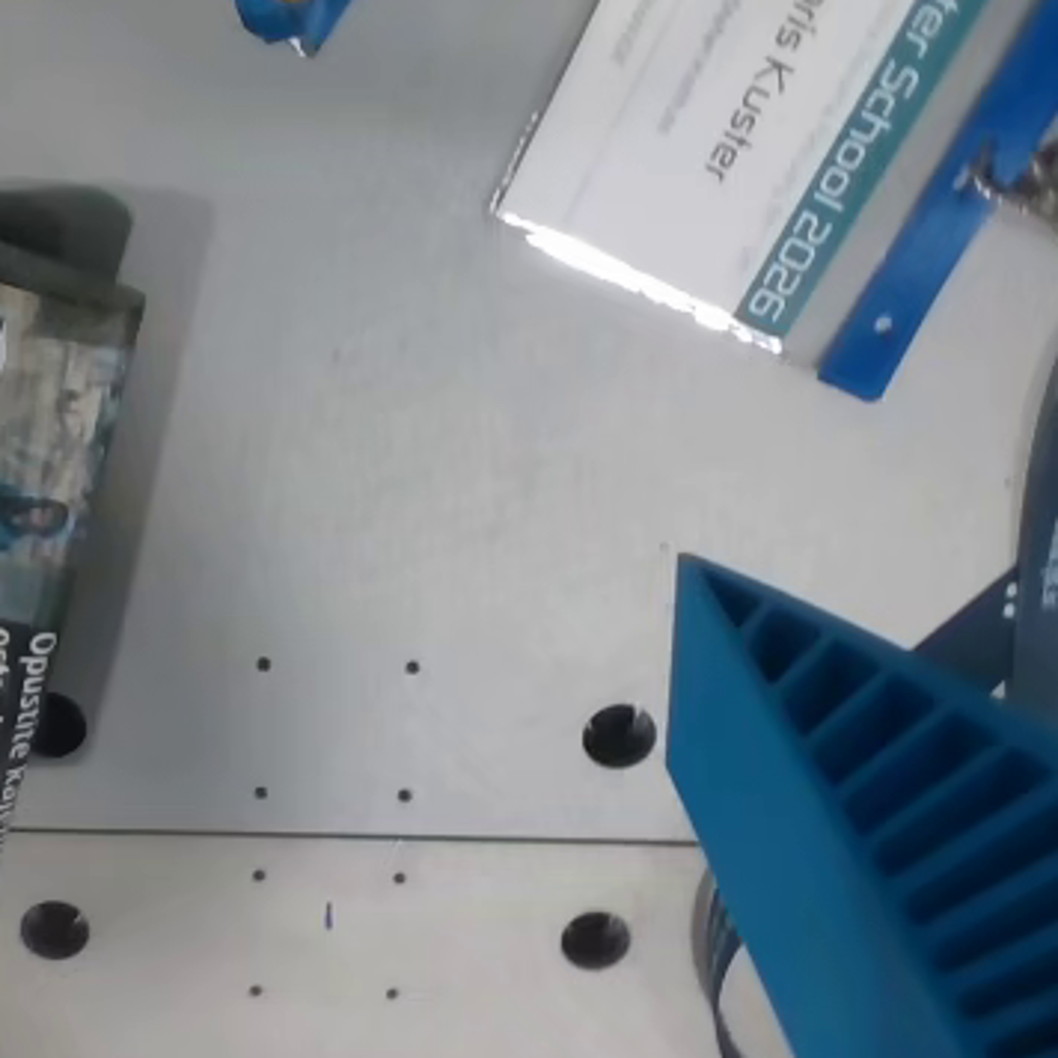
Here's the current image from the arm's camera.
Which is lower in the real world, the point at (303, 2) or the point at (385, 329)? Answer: the point at (385, 329)
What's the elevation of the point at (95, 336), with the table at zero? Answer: 28 mm
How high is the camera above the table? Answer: 387 mm
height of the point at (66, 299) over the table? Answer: 24 mm
